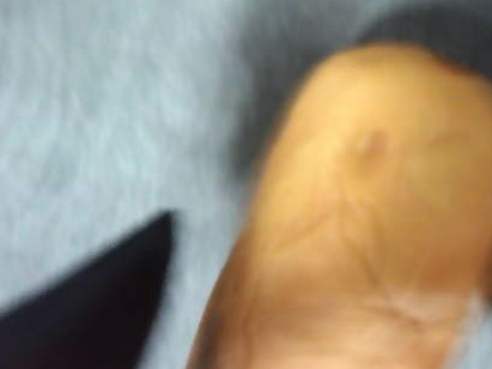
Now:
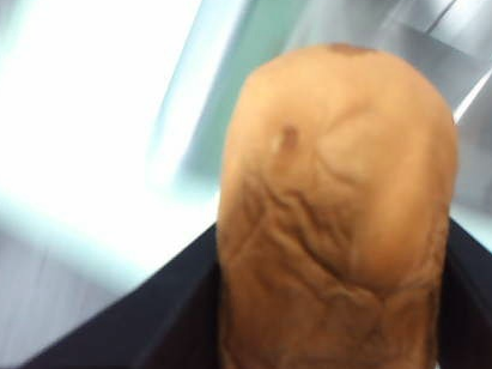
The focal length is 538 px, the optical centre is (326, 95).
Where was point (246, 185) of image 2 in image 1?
moved
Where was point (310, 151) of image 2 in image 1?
moved
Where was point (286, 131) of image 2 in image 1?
moved
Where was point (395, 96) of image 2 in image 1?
moved
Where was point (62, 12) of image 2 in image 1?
out of view
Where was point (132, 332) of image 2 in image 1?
on the gripper
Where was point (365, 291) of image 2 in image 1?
moved
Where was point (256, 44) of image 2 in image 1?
out of view
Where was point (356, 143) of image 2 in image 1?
moved
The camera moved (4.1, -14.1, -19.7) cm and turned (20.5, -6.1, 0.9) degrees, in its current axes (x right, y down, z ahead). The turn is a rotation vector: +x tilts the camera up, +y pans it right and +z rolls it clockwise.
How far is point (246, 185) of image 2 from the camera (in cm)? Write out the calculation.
Match in image 1: it moved, so can't triangulate
Estimated depth ≈ 8.8 cm
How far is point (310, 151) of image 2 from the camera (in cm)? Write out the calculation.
Match in image 1: it moved, so can't triangulate
Estimated depth ≈ 8.4 cm
